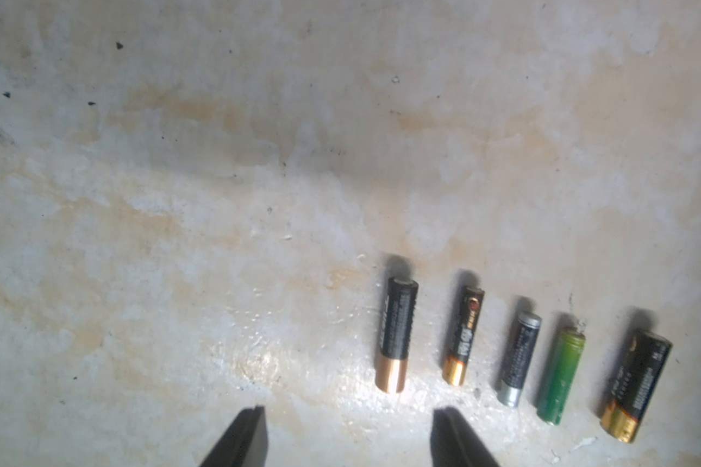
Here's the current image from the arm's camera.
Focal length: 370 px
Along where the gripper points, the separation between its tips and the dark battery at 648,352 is 58 millimeters.
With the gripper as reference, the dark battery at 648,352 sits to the right.
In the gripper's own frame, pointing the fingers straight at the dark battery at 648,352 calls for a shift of 130 millimeters right and 36 millimeters down.
